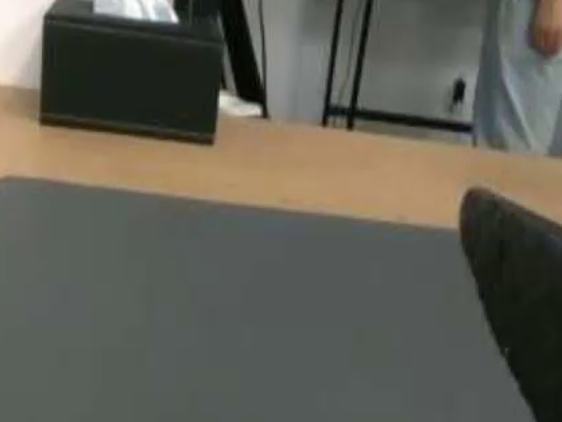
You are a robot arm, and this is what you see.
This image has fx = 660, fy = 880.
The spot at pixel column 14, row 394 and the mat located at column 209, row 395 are 12 cm apart.
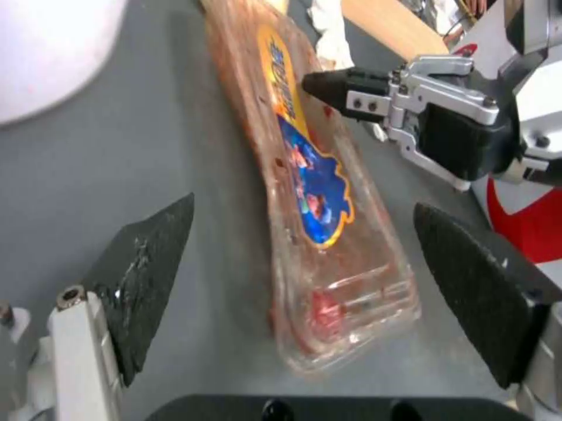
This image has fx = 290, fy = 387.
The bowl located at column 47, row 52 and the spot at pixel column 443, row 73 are 22 cm apart.
